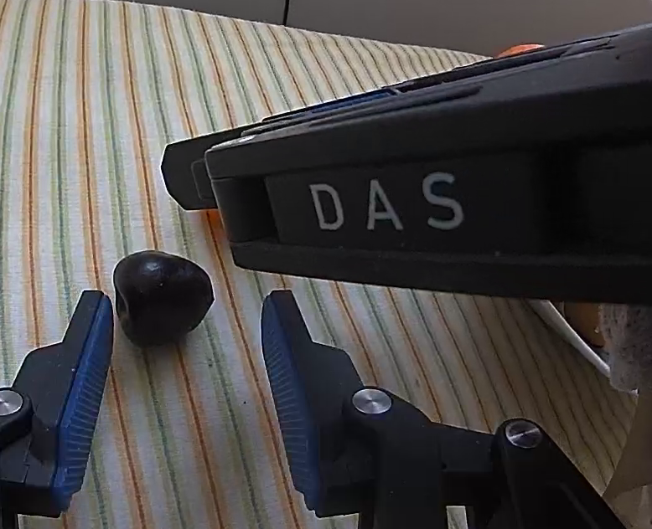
Which of the surface at (234, 489) or the surface at (195, 59) is the shorter distance from the camera?
[a] the surface at (195, 59)
[b] the surface at (234, 489)
[b]
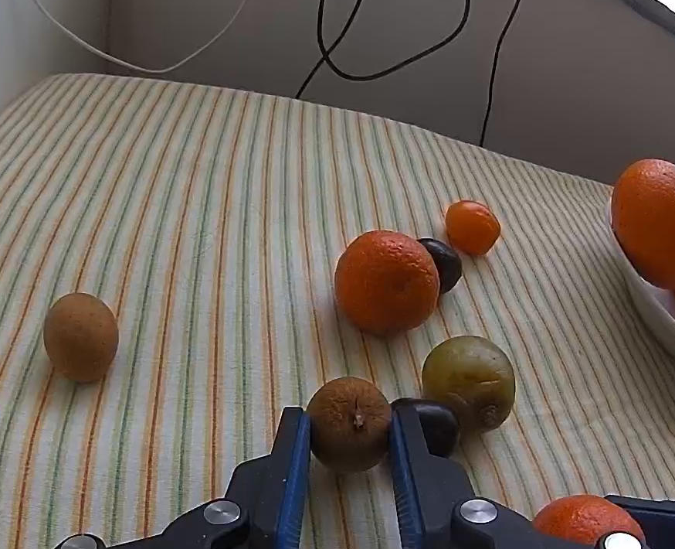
Which of the surface at (629, 12) or the surface at (512, 357) is the shorter distance from the camera?
[a] the surface at (629, 12)
[b] the surface at (512, 357)
[b]
